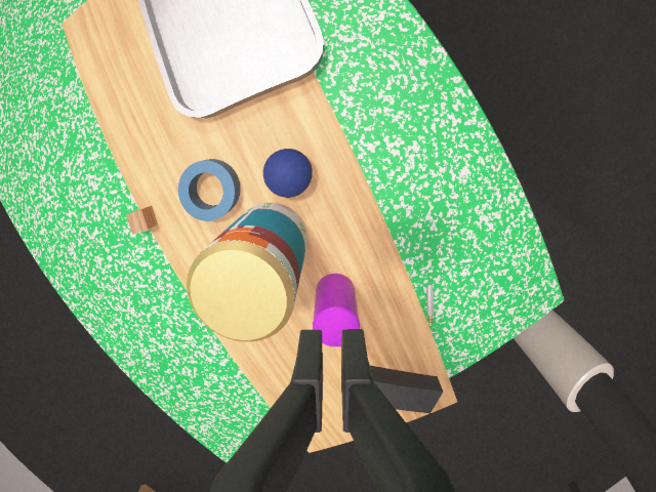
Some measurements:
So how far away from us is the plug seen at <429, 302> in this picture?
The camera is 0.317 meters from the plug seen at <429, 302>.
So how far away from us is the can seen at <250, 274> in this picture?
The camera is 0.182 meters from the can seen at <250, 274>.
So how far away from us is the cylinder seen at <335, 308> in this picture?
The camera is 0.248 meters from the cylinder seen at <335, 308>.
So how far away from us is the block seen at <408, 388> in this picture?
The camera is 0.324 meters from the block seen at <408, 388>.
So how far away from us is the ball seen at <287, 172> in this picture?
The camera is 0.246 meters from the ball seen at <287, 172>.
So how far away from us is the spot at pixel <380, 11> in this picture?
The camera is 0.241 meters from the spot at pixel <380, 11>.
